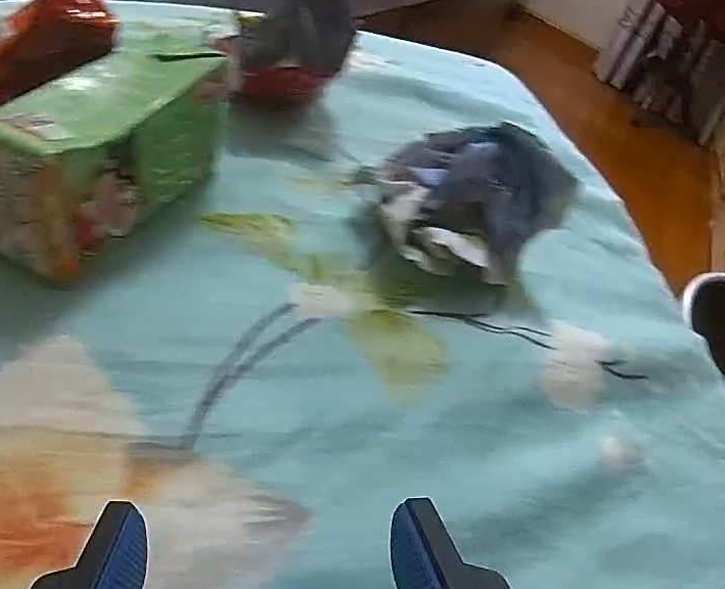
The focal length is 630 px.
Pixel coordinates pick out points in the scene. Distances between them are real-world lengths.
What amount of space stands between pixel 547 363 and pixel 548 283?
0.042 meters

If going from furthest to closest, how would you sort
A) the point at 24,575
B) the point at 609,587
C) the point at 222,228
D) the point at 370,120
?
the point at 370,120 > the point at 222,228 > the point at 609,587 > the point at 24,575

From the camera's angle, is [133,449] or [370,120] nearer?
[133,449]

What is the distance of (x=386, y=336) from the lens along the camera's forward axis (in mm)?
214

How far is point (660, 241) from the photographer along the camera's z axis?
4.886 feet

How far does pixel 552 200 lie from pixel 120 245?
159 mm

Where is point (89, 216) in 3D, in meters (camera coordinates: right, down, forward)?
(-0.083, -0.025, 0.186)

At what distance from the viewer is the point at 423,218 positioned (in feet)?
0.753

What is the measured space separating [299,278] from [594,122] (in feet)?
6.324

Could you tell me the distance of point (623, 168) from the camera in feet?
5.648

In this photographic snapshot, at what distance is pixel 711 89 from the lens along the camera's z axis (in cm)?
206.3

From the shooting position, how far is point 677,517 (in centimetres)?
20.1

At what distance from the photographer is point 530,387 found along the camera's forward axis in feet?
0.728

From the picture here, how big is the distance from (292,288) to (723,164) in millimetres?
1995

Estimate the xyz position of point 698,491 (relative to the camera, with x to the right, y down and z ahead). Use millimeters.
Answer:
(131, 70, 214)

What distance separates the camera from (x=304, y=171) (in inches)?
10.44

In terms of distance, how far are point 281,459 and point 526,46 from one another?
7.707 feet

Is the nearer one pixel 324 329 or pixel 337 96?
pixel 324 329

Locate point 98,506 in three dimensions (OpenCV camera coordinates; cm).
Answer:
(-6.4, 5.2, 14.4)

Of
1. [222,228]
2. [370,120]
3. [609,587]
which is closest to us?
[609,587]

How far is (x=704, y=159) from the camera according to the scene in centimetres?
207.6

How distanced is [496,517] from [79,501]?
118 mm
